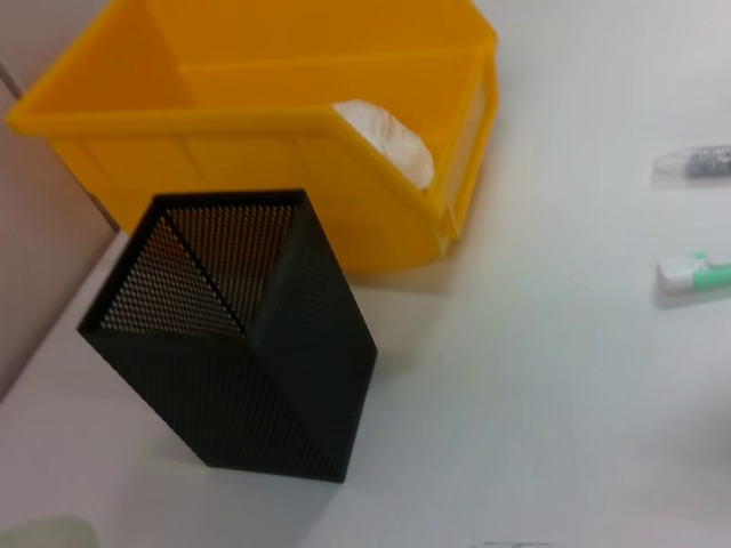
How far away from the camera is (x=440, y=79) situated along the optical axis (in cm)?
40.3

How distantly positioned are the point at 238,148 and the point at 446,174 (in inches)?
3.85

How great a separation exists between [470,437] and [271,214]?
5.08 inches

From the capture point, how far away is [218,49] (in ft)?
1.461

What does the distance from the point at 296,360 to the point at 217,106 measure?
0.269 m

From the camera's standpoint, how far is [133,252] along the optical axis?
0.281m

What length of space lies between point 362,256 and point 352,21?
139 mm

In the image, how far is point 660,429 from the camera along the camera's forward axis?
0.928ft

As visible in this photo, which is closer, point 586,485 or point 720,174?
point 586,485

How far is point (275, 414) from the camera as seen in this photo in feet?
0.878

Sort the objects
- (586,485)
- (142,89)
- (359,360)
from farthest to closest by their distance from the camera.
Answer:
(142,89)
(359,360)
(586,485)

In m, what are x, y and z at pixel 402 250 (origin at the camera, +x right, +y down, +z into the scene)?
(0.023, -0.013, 0.353)

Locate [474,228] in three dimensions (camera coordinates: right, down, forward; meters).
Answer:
(0.064, -0.026, 0.384)

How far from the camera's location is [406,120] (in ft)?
1.409

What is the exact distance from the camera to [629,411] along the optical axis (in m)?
0.292

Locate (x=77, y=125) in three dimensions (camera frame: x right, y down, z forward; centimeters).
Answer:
(-13.5, -7.3, 33.8)

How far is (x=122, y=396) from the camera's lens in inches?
14.80

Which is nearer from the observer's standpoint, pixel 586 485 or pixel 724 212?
pixel 586 485

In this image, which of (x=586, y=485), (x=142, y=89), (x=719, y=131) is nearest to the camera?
(x=586, y=485)

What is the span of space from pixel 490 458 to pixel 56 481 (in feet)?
0.707

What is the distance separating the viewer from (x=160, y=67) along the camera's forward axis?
0.447 m

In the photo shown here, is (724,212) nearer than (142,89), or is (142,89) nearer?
(724,212)

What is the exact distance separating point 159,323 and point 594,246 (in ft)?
0.703
